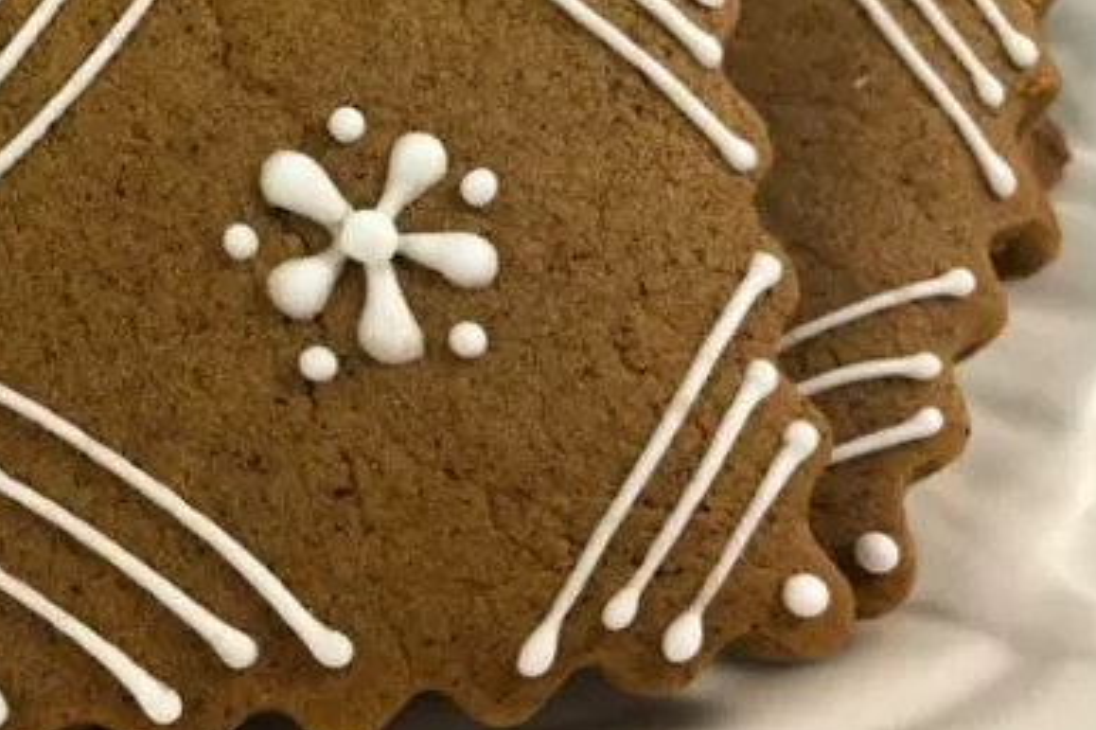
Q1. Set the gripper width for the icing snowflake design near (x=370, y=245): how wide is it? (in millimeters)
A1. 19 millimetres

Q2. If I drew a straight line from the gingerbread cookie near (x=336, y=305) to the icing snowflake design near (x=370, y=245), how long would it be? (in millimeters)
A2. 6 millimetres

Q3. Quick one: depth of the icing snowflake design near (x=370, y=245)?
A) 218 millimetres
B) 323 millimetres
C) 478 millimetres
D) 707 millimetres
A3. A)

